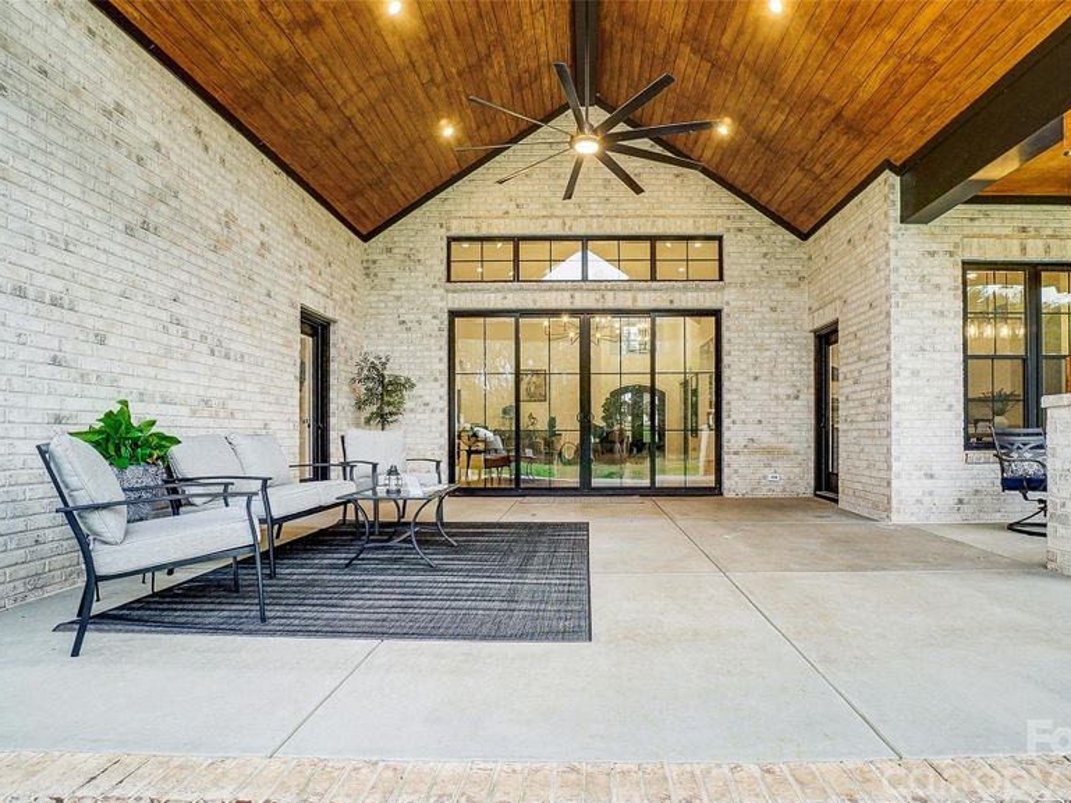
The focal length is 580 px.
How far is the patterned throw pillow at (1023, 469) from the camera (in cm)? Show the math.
Endpoints: (1000, 469), (1046, 469)
Actual size ≈ 41.1 cm
Size in the image = 1046 - 1000 = 46 px
Distance = focal length · actual size / size in the image = 580 · 41.1 / 46 = 518.2 cm
